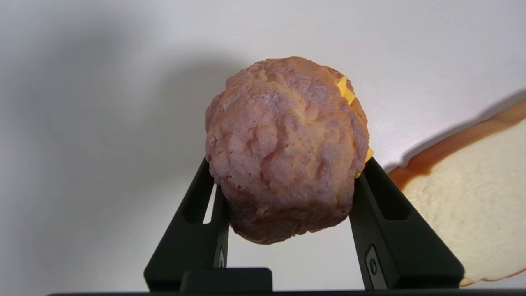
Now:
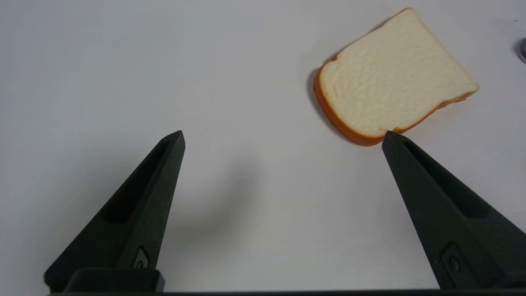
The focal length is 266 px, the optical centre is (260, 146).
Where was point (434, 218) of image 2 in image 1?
on the gripper
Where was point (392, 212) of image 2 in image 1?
out of view
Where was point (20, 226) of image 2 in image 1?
out of view
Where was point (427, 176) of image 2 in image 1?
on the gripper
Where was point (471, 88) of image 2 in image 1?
out of view
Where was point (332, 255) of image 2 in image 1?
out of view
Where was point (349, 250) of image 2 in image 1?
out of view
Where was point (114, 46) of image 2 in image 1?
[78, 91]
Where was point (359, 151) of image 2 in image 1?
hidden
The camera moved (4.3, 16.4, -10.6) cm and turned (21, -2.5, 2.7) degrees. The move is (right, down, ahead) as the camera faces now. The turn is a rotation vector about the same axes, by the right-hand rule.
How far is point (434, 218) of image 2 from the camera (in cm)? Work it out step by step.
In image 1: it moves with the camera, so can't triangulate
Estimated depth: about 8.4 cm
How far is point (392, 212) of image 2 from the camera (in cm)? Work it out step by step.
In image 1: out of view, so can't triangulate
Estimated depth: about 25.0 cm
